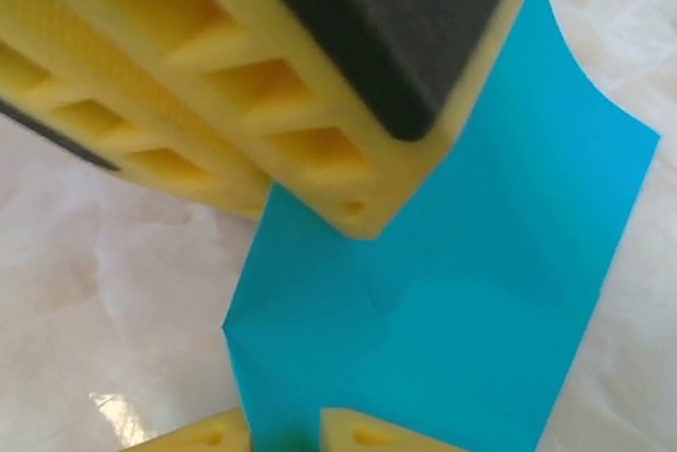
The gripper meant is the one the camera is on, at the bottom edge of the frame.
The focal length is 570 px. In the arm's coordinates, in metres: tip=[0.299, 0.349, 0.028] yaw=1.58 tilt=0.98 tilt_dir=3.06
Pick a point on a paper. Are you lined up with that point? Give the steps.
Paper: pixel (439, 327)
Where the gripper would land, going straight down: (292, 436)
Error right in the picture ≈ 0.035 m
Error up in the picture ≈ 0.026 m
Picture right, in the arm's axes = (cos(yaw), sin(yaw)) = (cos(1.58), sin(1.58)) = (-0.009, 1.000)
Picture up, in the arm's axes = (-sin(yaw), cos(yaw)) = (-1.000, -0.009)
Move = error right · picture right + error up · picture up = 0.035 · (-0.009, 1.000) + 0.026 · (-1.000, -0.009) = (-0.026, 0.035) m
Goal = tip + move = (0.299, 0.349) + (-0.026, 0.035) = (0.273, 0.384) m
Length of the move = √((-0.026)² + 0.035²) = 0.044 m
Lined up (within 0.02 m)? 0.044 ≥ 0.02, so no
